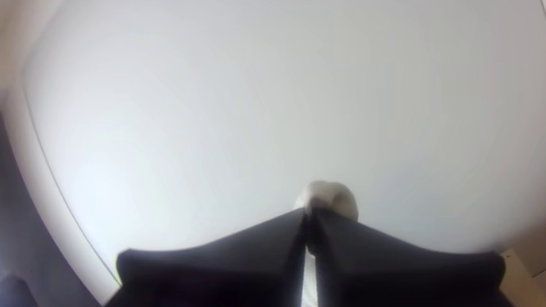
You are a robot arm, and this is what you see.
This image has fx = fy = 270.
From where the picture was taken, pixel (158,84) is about 0.64 metres away.
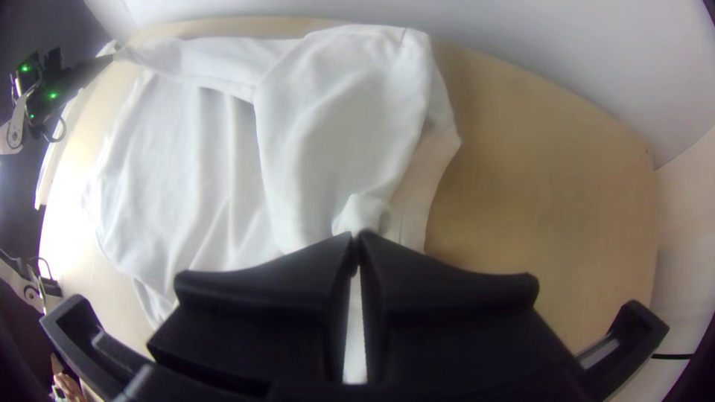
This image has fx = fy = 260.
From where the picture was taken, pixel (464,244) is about 0.20 metres away.
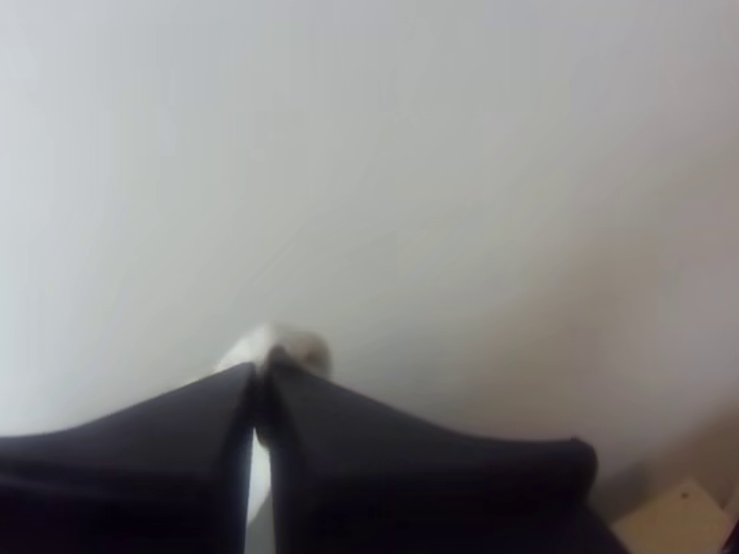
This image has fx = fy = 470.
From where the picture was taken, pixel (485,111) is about 0.36 metres away.
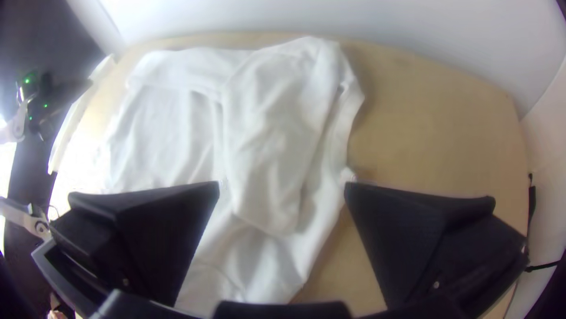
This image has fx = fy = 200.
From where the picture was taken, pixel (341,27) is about 0.44 metres away.
